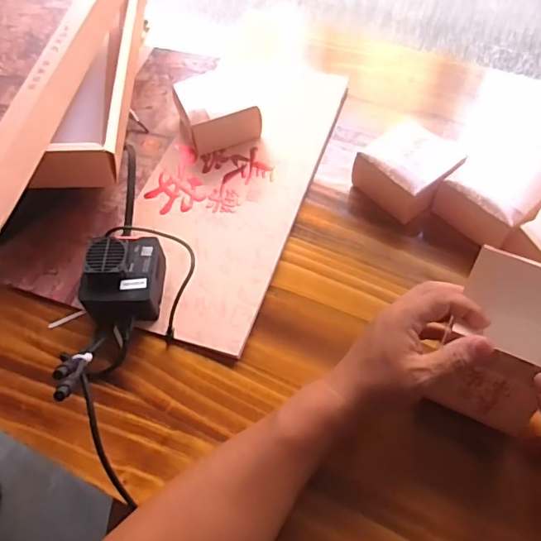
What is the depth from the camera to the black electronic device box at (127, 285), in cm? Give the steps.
Opposite edges: (80, 281), (164, 281)
Real size across the view ≈ 8.5 cm
Size in the image = 164 − 80 = 84 px
Focal length ≈ 500 px
Distance = focal length × real size / size in the image = 500 × 8.5 / 84 = 50.6 cm
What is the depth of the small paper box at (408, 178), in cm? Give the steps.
Opposite edges: (456, 141), (394, 217)
Real size across the view ≈ 11.0 cm
Size in the image = √((456 − 394)² + (217 − 141)²) = 98 px
Distance = focal length × real size / size in the image = 500 × 11.0 / 98 = 56.1 cm
